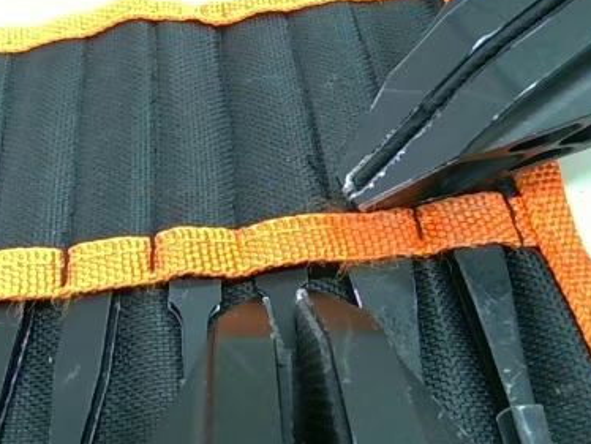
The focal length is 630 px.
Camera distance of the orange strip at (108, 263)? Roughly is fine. 0.11 m
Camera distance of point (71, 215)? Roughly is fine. 0.12 m
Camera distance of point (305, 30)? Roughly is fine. 0.15 m
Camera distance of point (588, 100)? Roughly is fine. 0.10 m
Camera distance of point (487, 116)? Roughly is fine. 0.10 m
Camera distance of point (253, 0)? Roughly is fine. 0.15 m
